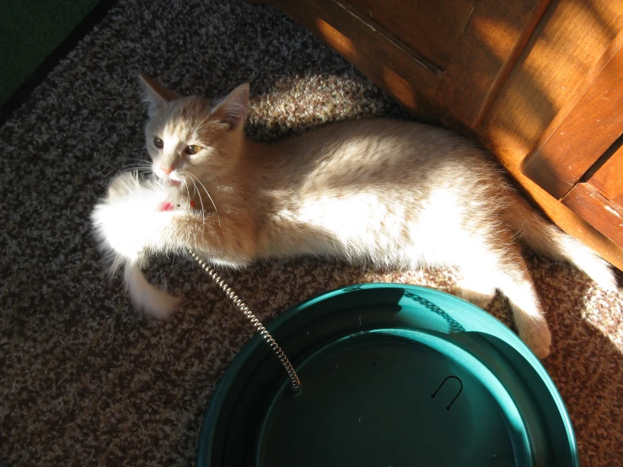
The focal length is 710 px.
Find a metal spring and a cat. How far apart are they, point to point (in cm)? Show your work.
Metal spring: at (252, 319), depth ≈ 48.8 cm
Cat: at (329, 202), depth ≈ 51.1 cm
Offset in the image plane ≈ 9.7 cm
Depth offset = 51.1 - 48.8 = 2.3 cm
Straight-line distance = sqrt(offset in the image plane^2 + depth offset^2) = sqrt(9.7^2 + 2.3^2) = 10.0 cm
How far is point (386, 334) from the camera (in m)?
0.524
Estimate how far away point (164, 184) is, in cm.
50.8
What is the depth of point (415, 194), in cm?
50.7
